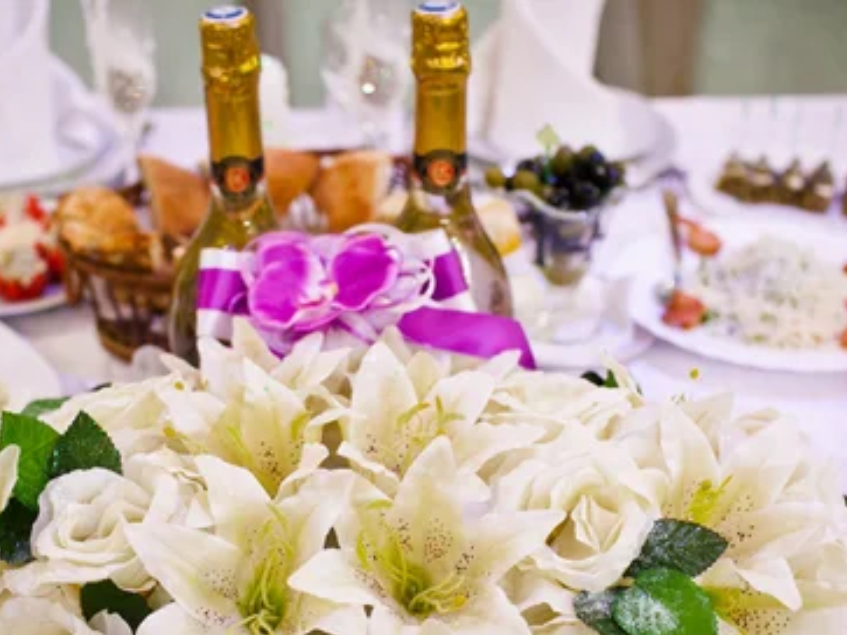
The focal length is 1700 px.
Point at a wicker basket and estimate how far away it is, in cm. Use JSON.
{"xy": [122, 292], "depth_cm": 136.7}
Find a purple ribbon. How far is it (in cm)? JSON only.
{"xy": [411, 321], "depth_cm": 115.6}
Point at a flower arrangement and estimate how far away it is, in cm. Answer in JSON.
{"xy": [341, 591], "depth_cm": 96.4}
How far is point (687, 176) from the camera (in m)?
1.73
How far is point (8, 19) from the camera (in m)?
1.73
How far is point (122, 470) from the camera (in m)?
1.06
